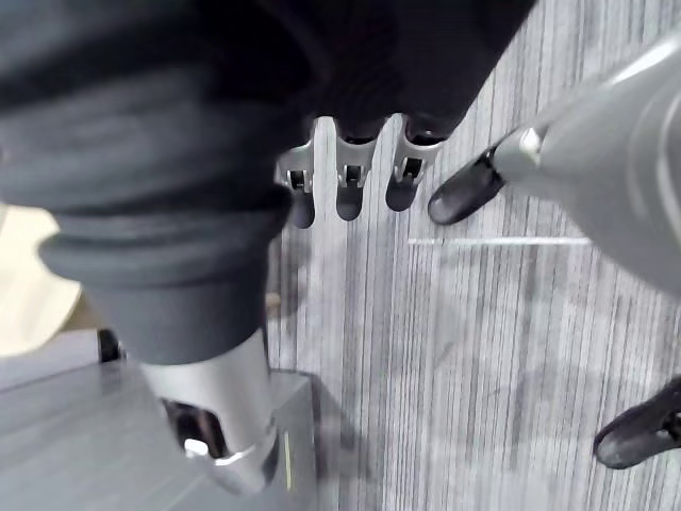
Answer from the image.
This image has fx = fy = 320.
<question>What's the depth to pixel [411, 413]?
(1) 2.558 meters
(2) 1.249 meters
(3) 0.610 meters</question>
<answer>(3)</answer>
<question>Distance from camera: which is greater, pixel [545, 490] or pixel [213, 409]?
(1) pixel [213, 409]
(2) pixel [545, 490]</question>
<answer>(2)</answer>
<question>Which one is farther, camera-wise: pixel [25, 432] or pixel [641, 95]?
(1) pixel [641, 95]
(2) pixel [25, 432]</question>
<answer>(2)</answer>
